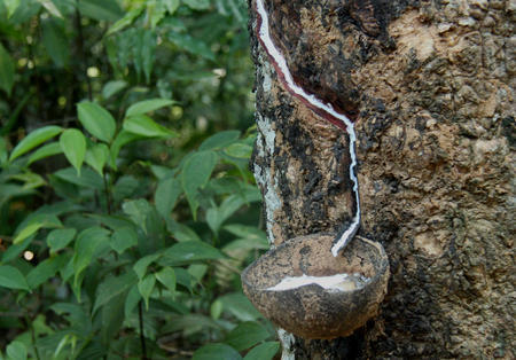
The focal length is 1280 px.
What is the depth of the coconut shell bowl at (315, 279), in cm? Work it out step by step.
Endpoints: (240, 278), (389, 278)
Real span ~ 12.4 cm
Span in the image = 389 - 240 = 149 px
Distance = focal length * real span / span in the image = 1280 * 12.4 / 149 = 106.5 cm
